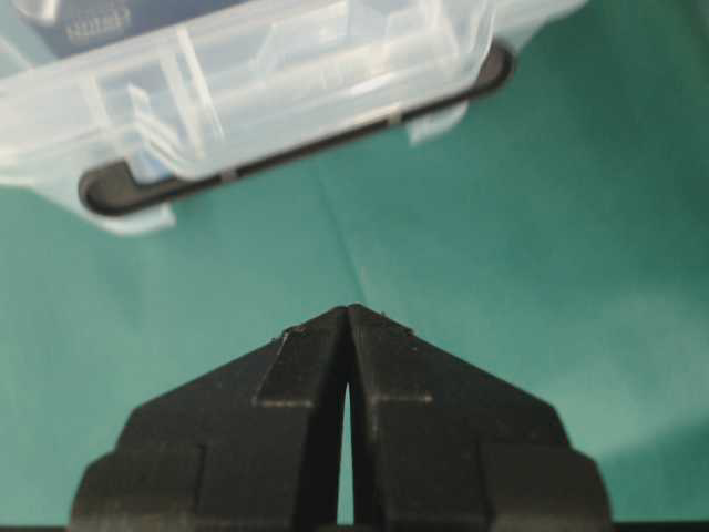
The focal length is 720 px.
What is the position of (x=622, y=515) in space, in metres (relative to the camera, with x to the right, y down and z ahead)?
(0.132, 0.117, 0.349)

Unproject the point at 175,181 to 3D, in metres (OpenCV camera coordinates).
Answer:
(-0.060, -0.032, 0.246)

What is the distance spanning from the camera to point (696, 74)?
356 mm

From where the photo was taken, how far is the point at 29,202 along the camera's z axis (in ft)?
1.050

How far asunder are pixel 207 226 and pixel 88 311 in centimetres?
6.5

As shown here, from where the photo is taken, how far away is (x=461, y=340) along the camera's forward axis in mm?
343

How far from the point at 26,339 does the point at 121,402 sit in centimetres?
5.0

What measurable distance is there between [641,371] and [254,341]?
18.8 centimetres

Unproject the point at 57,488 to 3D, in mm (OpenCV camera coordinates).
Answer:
(-130, 94, 319)

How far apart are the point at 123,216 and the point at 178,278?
0.279 ft

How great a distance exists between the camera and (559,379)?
347 millimetres

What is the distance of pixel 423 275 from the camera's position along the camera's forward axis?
34.2 cm

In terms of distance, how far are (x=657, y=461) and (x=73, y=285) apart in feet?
0.945

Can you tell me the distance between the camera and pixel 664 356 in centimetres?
35.2

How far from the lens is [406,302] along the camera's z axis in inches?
13.42

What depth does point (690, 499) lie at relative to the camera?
35.2 centimetres

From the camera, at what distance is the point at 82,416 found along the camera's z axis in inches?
12.67

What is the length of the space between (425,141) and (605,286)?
4.41 inches
